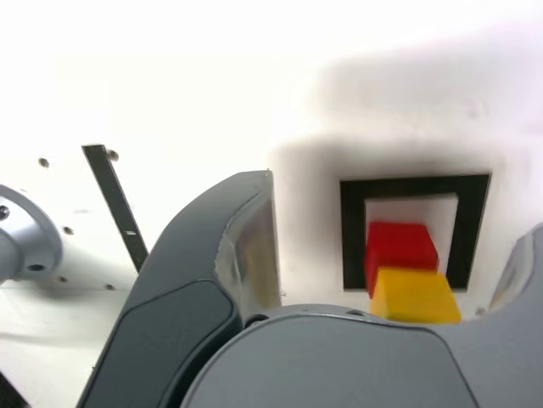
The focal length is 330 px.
The surface at (x=260, y=86) — depth?
Options: 33 cm | 21 cm
Answer:
21 cm
What's the extra depth of the surface at (x=80, y=305) beyond the surface at (x=213, y=166)?
Options: 68 cm | 37 cm | 20 cm | 11 cm
Answer:
11 cm
Camera-to-surface at (x=215, y=118) range?
Options: 32 cm | 15 cm | 22 cm
Answer:
22 cm
Estimate how far the surface at (x=506, y=62) lies from the surface at (x=394, y=43) in the physical scene.
Options: 6 cm | 17 cm | 10 cm | 28 cm
Answer:
6 cm
What's the camera depth reading for the surface at (x=394, y=43)?
Options: 18 cm | 10 cm
Answer:
18 cm
please estimate depth for the surface at (x=506, y=62)
Options: 18 cm | 11 cm
Answer:
18 cm
